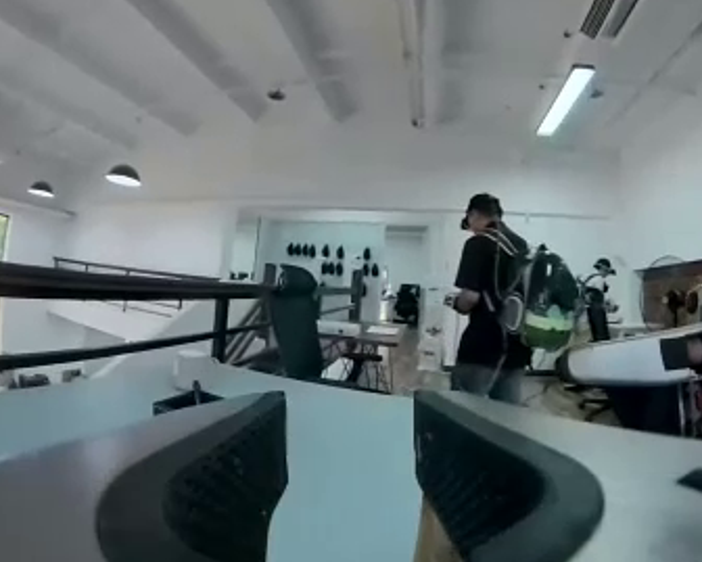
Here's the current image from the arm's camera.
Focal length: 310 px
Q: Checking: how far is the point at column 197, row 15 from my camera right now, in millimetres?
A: 2686 millimetres
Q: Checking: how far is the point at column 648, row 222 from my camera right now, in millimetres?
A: 3190 millimetres
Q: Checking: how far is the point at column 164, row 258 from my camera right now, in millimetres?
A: 5531 millimetres
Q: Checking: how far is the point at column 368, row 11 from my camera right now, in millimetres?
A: 2563 millimetres
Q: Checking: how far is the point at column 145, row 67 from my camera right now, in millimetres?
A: 3501 millimetres
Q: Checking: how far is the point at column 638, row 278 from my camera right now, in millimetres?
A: 3506 millimetres
